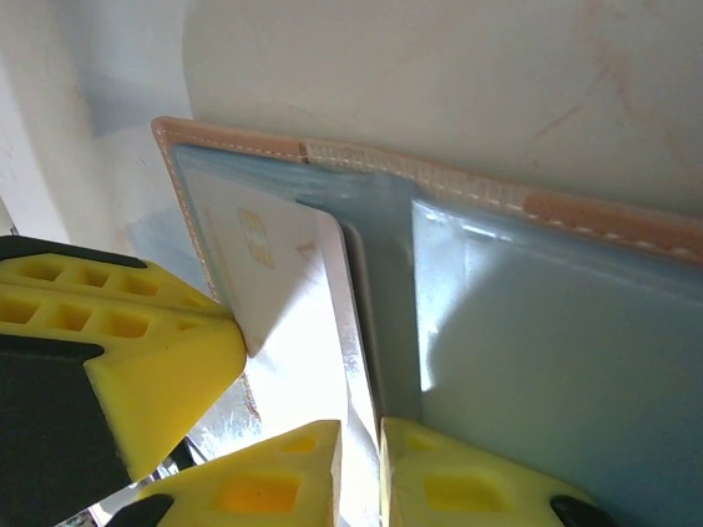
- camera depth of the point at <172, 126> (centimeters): 12.5
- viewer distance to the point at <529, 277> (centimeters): 6.1
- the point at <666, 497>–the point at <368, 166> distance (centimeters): 6.1
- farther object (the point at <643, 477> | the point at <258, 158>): point at <258, 158>
